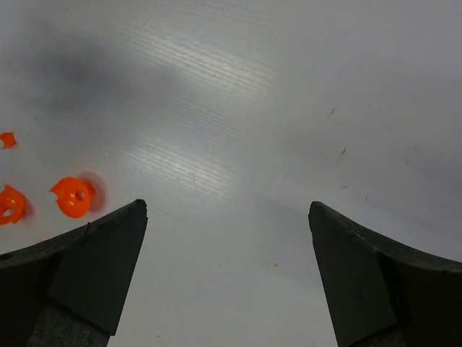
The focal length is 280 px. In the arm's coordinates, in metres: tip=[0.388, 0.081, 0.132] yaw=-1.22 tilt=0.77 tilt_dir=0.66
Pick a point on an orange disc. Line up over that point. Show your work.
Orange disc: at (74, 193)
Spot straight below the gripper: (269, 173)
Gap right in the picture ≈ -0.219 m
Gap up in the picture ≈ -0.029 m
Picture right, in the arm's axes = (cos(yaw), sin(yaw)) = (cos(-1.22), sin(-1.22)) = (0.344, -0.939)
Picture up, in the arm's axes = (-sin(yaw), cos(yaw)) = (0.939, 0.344)
Move = gap right × picture right + gap up × picture up = -0.219 × (0.344, -0.939) + (-0.029) × (0.939, 0.344) = (-0.103, 0.196) m
Goal = tip + move = (0.388, 0.081) + (-0.103, 0.196) = (0.285, 0.277) m
Length of the move = √((-0.103)² + 0.196²) = 0.221 m
Lined up already (within 0.02 m)? 0.221 ≥ 0.02, so no
